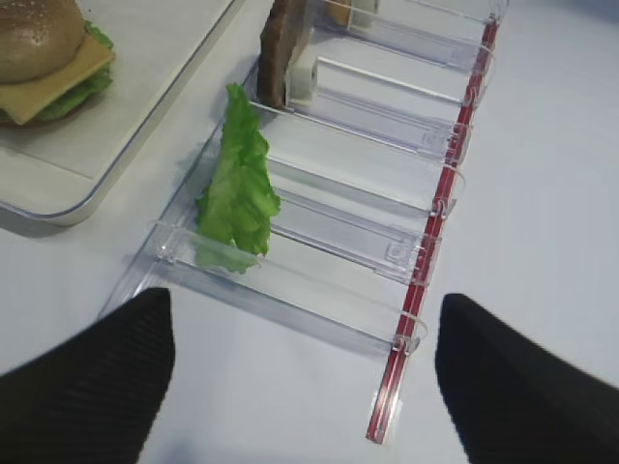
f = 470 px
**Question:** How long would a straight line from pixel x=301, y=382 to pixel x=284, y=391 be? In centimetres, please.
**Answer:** Looks like 1.1 centimetres.

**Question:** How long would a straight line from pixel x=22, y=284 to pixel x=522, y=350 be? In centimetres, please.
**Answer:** Looks like 31.4 centimetres.

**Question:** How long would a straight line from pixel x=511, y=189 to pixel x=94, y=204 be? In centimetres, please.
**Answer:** Looks like 30.8 centimetres.

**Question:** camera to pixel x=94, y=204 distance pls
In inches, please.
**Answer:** Roughly 13.1 inches.

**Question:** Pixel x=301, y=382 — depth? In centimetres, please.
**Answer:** Around 28.7 centimetres.

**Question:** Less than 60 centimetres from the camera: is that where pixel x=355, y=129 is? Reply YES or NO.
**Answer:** YES

